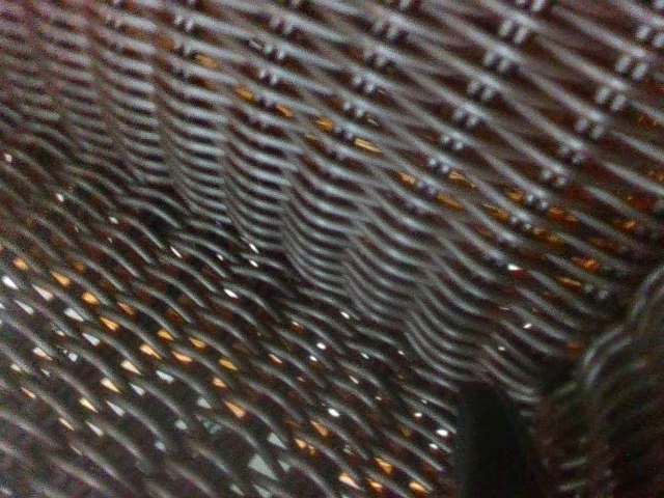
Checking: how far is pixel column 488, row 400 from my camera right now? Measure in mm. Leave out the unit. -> 114
